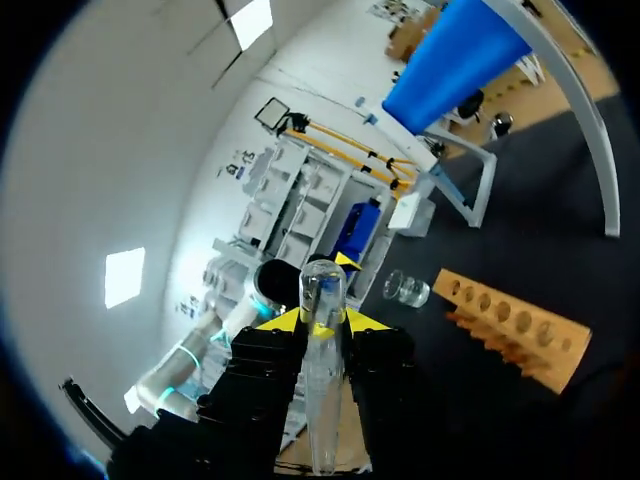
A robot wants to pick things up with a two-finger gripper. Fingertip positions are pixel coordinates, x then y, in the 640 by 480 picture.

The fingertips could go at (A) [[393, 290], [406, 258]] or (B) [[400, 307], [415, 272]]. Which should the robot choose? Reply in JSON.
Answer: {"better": "B", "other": "finger_hits_object"}

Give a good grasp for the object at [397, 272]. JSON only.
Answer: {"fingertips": [[396, 306], [411, 270]]}

